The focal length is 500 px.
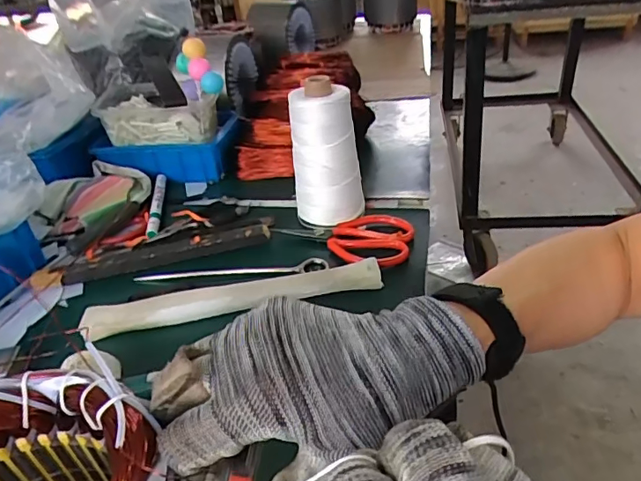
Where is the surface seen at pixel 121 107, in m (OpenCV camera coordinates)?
(-0.282, -0.189, 0.736)

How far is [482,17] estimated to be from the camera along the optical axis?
1.30 m

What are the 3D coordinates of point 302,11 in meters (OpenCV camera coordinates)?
(-0.037, -0.488, 1.075)

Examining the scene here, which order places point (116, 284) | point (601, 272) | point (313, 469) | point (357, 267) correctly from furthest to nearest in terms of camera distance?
point (116, 284)
point (357, 267)
point (601, 272)
point (313, 469)

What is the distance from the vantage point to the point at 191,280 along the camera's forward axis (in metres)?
0.55

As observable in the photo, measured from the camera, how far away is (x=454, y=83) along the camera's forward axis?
257.2cm

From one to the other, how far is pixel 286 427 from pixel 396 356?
60mm

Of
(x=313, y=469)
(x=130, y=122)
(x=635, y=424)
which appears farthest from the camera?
(x=635, y=424)

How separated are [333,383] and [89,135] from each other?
2.063 ft

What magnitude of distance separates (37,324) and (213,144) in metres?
0.33

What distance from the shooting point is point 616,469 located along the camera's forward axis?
3.370 feet

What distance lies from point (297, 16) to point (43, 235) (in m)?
0.68

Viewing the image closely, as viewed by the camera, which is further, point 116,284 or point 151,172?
point 151,172

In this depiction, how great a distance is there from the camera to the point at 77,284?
0.58m

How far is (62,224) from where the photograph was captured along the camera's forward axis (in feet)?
2.18

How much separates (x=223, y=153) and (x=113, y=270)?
235 mm

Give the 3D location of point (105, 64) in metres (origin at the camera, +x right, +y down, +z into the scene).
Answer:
(-0.326, -0.267, 0.787)

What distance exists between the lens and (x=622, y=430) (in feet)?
3.69

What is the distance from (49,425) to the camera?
0.806 ft

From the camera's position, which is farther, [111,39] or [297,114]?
[111,39]

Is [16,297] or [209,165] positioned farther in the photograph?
[209,165]

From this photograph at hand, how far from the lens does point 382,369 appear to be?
8.85 inches

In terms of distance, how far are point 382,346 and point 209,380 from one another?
7.8 centimetres
